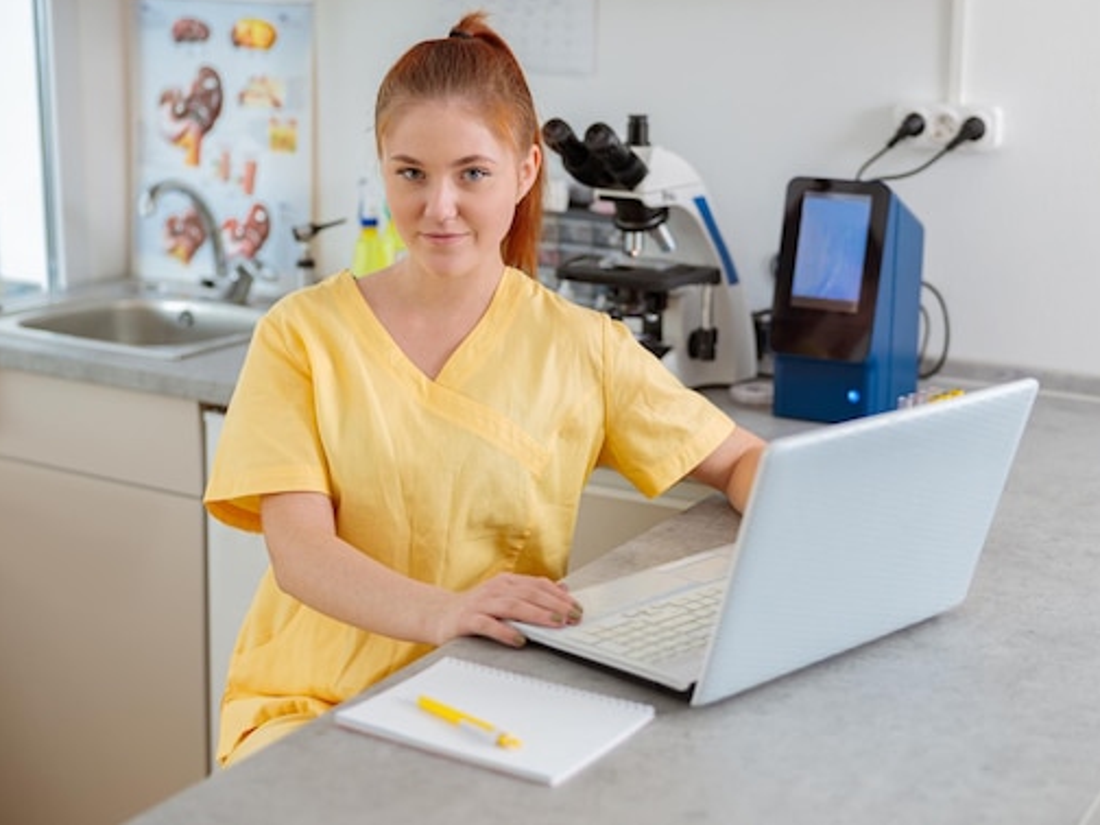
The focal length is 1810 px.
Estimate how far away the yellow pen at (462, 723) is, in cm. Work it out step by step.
Edge pixels: (416, 699), (520, 746)
Actual size across the line of sight ≈ 9.1 cm
Apparent size = √((520 − 416)² + (746 − 699)²) = 114 px
Distance from the camera = focal length × actual size ÷ apparent size = 1810 × 9.1 ÷ 114 = 144.5 cm
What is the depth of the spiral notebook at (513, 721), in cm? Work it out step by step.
Edge pixels: (334, 717), (653, 709)
Actual size across the line of sight ≈ 26.0 cm
Apparent size = √((653 − 334)² + (717 − 709)²) = 319 px
Distance from the camera = focal length × actual size ÷ apparent size = 1810 × 26.0 ÷ 319 = 147.5 cm
